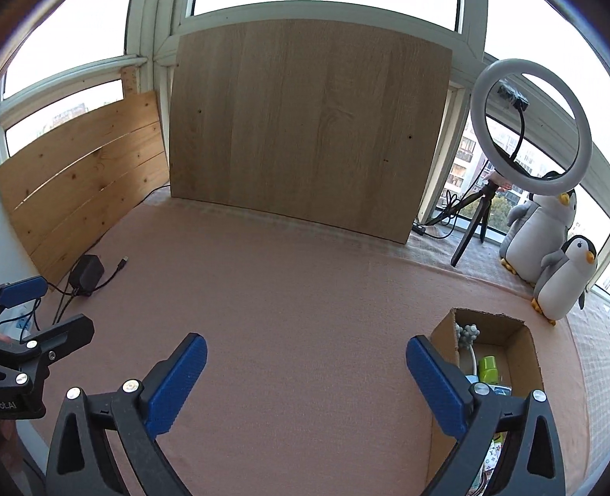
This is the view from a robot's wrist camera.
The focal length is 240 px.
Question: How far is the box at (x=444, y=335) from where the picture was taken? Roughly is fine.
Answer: 255 mm

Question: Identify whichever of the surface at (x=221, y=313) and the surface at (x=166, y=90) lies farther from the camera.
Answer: The surface at (x=166, y=90)

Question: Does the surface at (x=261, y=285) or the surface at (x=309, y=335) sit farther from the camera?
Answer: The surface at (x=261, y=285)

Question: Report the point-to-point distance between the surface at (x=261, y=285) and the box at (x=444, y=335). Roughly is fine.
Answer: 266 mm

